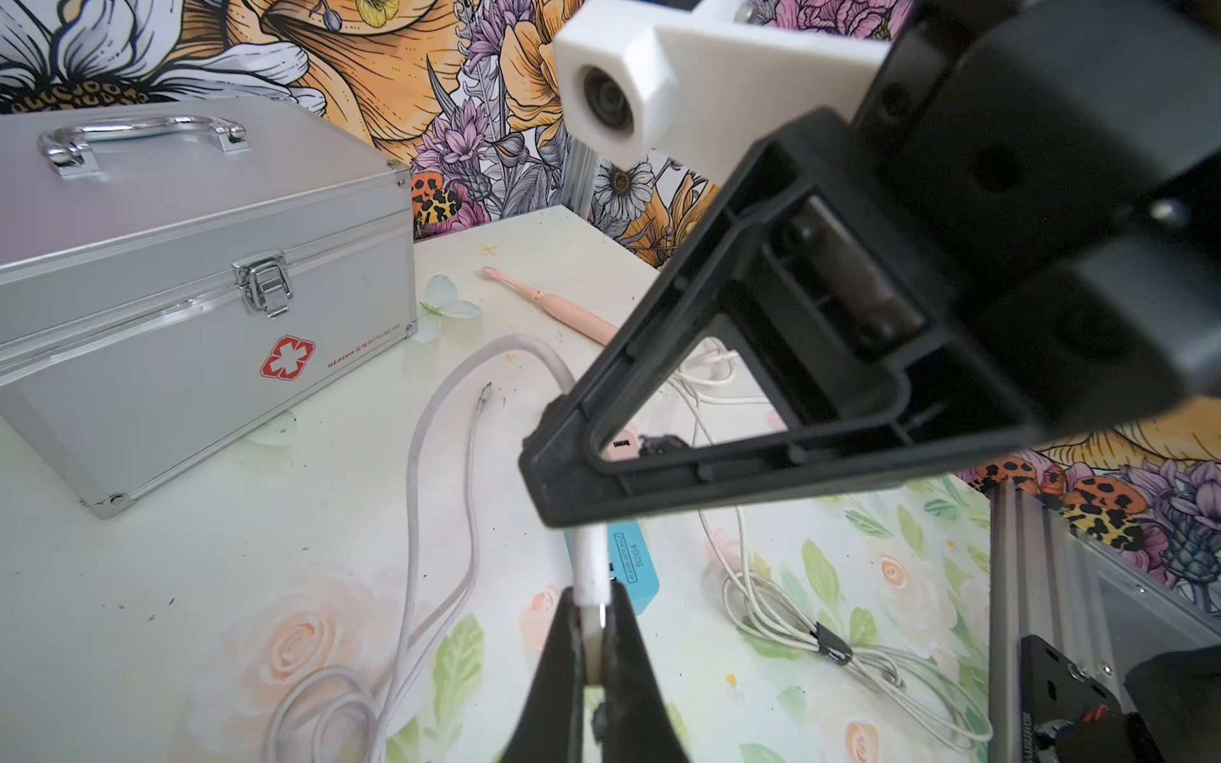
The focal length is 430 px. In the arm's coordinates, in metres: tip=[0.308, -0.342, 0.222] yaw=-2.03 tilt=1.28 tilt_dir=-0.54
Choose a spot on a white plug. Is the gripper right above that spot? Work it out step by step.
White plug: pixel (590, 568)
Where the gripper would land: (598, 611)
Gap right in the picture ≈ -0.005 m
Gap up in the picture ≈ 0.002 m
Picture right, in the arm's axes = (cos(yaw), sin(yaw)) = (cos(-2.03), sin(-2.03)) = (-0.443, -0.896)
Picture up, in the arm's axes = (-sin(yaw), cos(yaw)) = (0.896, -0.443)
Move = gap right × picture right + gap up × picture up = -0.005 × (-0.443, -0.896) + 0.002 × (0.896, -0.443) = (0.004, 0.004) m
Goal = tip + move = (0.308, -0.342) + (0.004, 0.004) = (0.312, -0.338) m
Length of the move = √(0.004² + 0.004²) = 0.006 m
Lined up (within 0.02 m)? 0.006 < 0.02, so yes
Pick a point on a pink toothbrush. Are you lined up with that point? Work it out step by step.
Pink toothbrush: pixel (549, 304)
Where the gripper would land: (598, 611)
Gap right in the picture ≈ -0.003 m
Gap up in the picture ≈ 0.392 m
Picture right, in the arm's axes = (cos(yaw), sin(yaw)) = (cos(-2.03), sin(-2.03)) = (-0.443, -0.896)
Picture up, in the arm's axes = (-sin(yaw), cos(yaw)) = (0.896, -0.443)
Move = gap right × picture right + gap up × picture up = -0.003 × (-0.443, -0.896) + 0.392 × (0.896, -0.443) = (0.353, -0.171) m
Goal = tip + move = (0.308, -0.342) + (0.353, -0.171) = (0.661, -0.513) m
Length of the move = √(0.353² + (-0.171)²) = 0.392 m
Lined up (within 0.02 m)? 0.392 ≥ 0.02, so no
